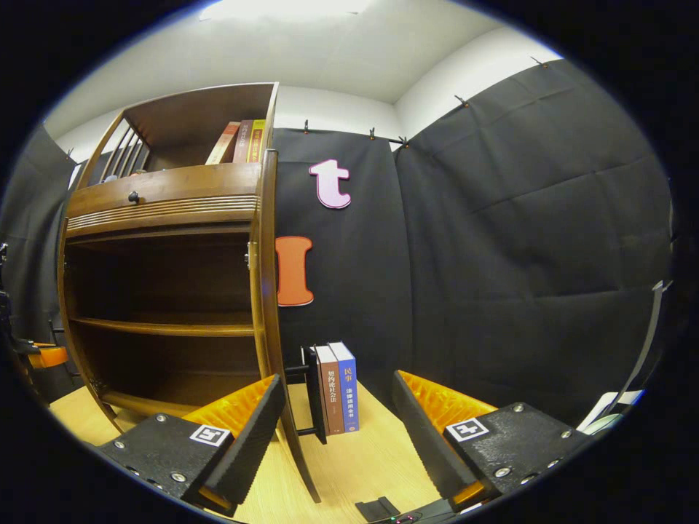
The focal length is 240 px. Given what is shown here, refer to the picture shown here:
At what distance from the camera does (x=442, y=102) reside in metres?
1.36

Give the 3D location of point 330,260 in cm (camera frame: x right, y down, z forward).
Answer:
(-8.0, -0.5, 100.8)

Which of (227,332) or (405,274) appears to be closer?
(227,332)

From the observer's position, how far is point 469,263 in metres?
0.83

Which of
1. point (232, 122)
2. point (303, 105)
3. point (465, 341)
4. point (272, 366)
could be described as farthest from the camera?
point (303, 105)

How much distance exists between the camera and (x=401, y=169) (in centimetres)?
121.4

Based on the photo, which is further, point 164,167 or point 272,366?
point 164,167

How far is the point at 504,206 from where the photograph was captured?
2.270 ft

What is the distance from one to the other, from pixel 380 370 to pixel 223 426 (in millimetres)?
1075

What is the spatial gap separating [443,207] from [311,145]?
2.467 ft

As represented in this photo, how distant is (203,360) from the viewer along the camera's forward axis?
0.64m

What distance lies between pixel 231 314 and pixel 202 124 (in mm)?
825

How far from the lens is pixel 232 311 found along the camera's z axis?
0.68 meters

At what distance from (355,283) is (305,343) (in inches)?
14.61

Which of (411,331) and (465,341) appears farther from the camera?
(411,331)

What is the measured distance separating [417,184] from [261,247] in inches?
44.29

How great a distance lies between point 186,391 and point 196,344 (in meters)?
0.21

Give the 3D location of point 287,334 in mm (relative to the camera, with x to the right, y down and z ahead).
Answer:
(-260, 349, 917)

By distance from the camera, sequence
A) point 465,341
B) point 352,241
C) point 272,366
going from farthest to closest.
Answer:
1. point 352,241
2. point 465,341
3. point 272,366

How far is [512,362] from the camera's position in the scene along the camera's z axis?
0.59 metres

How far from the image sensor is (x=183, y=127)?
0.59 m

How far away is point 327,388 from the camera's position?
48.4cm

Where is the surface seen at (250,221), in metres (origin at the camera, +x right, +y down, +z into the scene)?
(-0.189, -0.090, 0.414)
